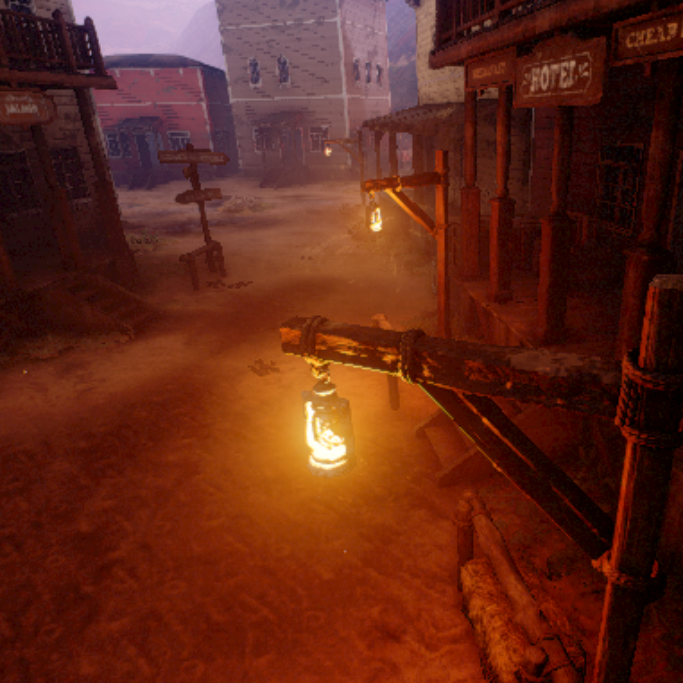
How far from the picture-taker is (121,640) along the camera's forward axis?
494 centimetres

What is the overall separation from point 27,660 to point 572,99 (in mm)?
6728

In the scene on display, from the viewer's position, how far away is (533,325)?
7.75 m

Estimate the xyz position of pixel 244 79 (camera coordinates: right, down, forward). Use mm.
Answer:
(-5707, -16400, 38810)

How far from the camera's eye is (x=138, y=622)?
201 inches

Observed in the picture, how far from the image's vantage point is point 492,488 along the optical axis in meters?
6.09

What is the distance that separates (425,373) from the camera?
223 centimetres

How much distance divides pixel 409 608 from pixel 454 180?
17297 mm

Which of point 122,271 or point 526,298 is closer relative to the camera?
point 526,298

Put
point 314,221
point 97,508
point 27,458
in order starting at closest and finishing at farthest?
1. point 97,508
2. point 27,458
3. point 314,221

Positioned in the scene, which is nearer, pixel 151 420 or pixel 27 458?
pixel 27 458

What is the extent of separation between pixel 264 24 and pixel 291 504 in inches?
1465

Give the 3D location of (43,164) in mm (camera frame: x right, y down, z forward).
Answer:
(-5974, -3601, 13221)

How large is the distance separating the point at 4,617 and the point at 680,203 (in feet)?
32.2

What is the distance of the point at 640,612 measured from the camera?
6.58ft

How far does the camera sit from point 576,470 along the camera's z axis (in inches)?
250

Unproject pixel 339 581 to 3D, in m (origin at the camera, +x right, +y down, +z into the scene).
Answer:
(0.01, 2.23, 5.23)

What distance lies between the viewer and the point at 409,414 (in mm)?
8115

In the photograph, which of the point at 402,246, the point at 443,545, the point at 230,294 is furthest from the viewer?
the point at 402,246

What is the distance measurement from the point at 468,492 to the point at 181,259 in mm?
11792

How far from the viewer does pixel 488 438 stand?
2.31 metres

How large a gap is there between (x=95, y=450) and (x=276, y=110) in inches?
1359

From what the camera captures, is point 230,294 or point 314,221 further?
point 314,221
